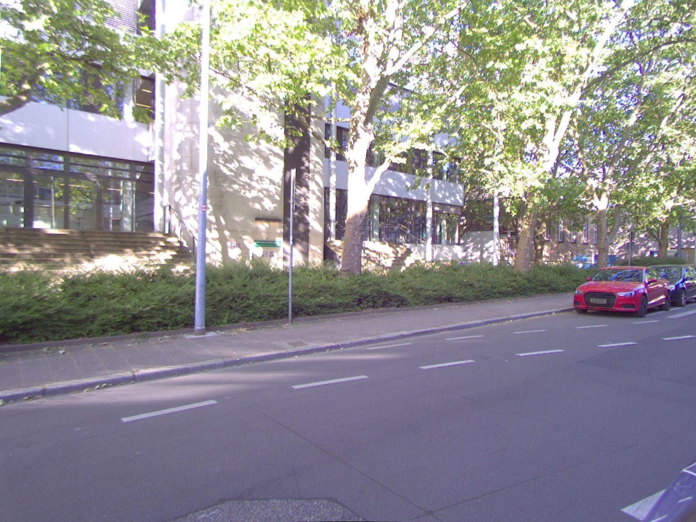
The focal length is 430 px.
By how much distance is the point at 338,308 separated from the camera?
10.4 meters

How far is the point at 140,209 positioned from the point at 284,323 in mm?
15525

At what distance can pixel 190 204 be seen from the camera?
1651 centimetres

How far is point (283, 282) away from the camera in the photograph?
10296 millimetres

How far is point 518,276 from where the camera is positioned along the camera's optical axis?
52.8ft

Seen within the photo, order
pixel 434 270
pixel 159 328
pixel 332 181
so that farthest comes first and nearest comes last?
pixel 332 181, pixel 434 270, pixel 159 328

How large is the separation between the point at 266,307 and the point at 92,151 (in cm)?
1386

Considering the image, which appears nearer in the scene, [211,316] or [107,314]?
[107,314]

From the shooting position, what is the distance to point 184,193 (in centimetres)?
1653

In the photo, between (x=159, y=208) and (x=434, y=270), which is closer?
(x=434, y=270)

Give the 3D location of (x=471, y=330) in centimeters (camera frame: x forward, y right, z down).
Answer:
(957, 274, 148)

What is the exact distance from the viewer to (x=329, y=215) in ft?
70.1

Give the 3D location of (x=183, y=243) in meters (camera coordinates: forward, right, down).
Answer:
(16.57, -6.30, -0.65)

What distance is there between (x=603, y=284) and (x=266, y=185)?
41.6 ft

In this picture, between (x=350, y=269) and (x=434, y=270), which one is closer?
(x=350, y=269)

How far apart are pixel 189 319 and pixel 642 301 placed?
11696mm

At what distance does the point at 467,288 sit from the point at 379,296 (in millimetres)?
4040

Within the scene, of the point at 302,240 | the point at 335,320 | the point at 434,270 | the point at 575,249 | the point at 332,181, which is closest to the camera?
the point at 335,320

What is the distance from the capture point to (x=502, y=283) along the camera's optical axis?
50.1 feet

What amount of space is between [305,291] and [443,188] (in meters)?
25.0

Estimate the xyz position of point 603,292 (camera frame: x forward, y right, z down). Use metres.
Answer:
(12.23, 7.25, 0.87)

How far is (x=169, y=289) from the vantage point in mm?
8465

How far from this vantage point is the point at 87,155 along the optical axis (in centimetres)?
1829
